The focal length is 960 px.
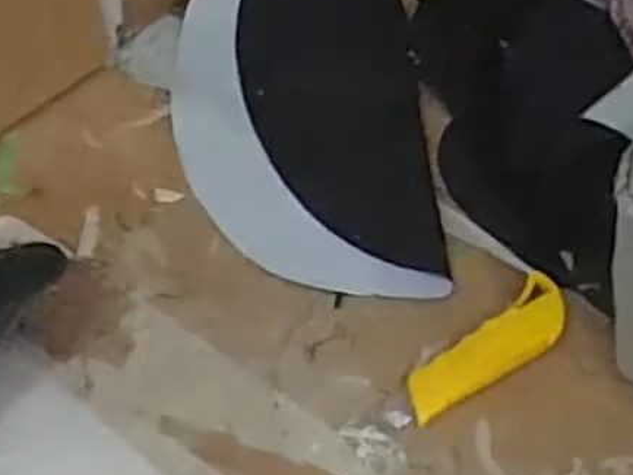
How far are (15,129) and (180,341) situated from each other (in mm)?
235

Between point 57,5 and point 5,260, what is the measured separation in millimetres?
198

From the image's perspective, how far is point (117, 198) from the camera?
0.70 meters

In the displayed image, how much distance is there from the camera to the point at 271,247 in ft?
2.22

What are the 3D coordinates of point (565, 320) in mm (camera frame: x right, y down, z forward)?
(158, 53, 630)

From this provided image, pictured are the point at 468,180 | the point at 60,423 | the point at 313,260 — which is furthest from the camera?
the point at 468,180

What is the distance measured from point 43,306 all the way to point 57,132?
155 mm

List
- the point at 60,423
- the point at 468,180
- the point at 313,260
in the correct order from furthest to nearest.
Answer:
1. the point at 468,180
2. the point at 313,260
3. the point at 60,423

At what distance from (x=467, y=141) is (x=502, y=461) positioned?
0.26m

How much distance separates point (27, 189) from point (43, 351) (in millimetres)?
153

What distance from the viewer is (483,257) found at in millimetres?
661

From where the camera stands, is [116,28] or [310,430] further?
[116,28]

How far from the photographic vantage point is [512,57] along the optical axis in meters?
0.74

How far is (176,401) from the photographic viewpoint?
1.994 feet

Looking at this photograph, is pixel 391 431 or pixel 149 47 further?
pixel 149 47

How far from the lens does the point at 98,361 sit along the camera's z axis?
2.040ft

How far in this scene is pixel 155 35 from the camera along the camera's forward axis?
0.81m

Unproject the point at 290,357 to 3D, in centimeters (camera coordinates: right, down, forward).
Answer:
(-1.7, 7.8, 62.7)

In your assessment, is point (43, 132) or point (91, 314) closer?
point (91, 314)

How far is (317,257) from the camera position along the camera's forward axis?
672mm

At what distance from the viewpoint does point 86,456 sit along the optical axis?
58.2 centimetres

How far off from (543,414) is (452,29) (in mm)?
335

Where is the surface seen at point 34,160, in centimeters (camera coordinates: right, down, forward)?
(-21.7, -5.9, 72.0)
